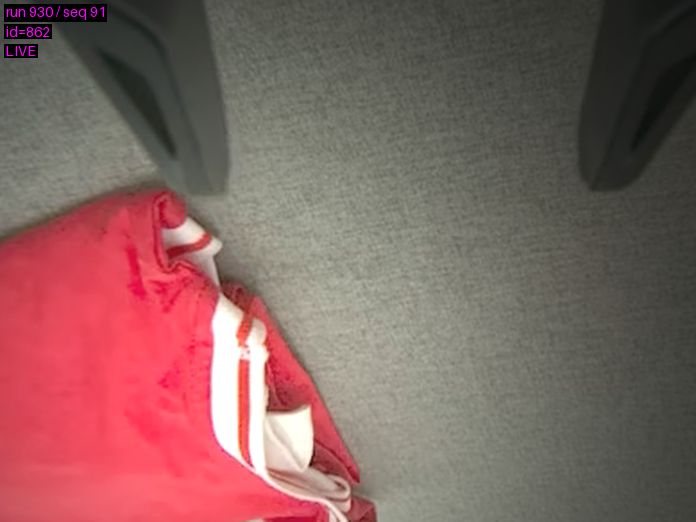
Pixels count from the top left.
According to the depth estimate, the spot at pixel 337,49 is 0.212 m from the camera.
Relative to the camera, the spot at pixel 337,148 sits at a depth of 0.233 m.
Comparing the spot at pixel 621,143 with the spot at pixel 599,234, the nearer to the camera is the spot at pixel 621,143.
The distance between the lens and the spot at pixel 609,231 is 0.243 m.
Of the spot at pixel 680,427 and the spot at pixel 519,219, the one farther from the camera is the spot at pixel 680,427.
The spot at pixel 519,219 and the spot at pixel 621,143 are 0.149 m apart.
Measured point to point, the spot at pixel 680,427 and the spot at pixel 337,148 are 0.178 m apart.
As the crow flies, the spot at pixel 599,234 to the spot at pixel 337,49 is 0.092 m.
